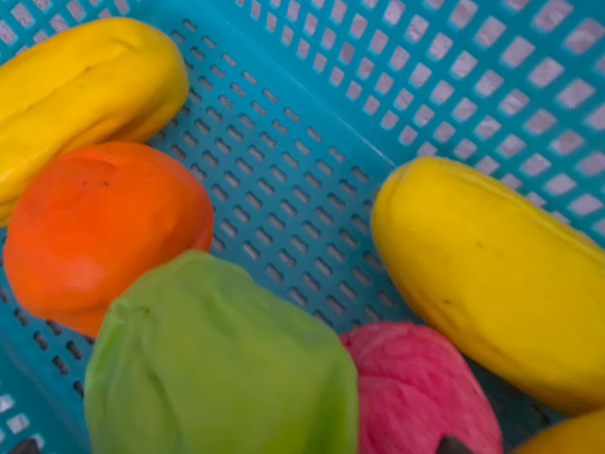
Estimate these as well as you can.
Looking through the camera, the basket at (461, 44) is about 14.7 cm away.
The depth of the pink-red fruit at (412, 416) is 12.3 cm.
Point (372, 451) has a depth from the camera of 11.8 cm.
The green fruit at (217, 410) sits 7.8 cm from the camera.
The distance between the lens and the orange fruit at (106, 232) is 11.9 cm.
Between point (487, 210) and point (302, 2), the nearer to the camera turns out to be point (487, 210).
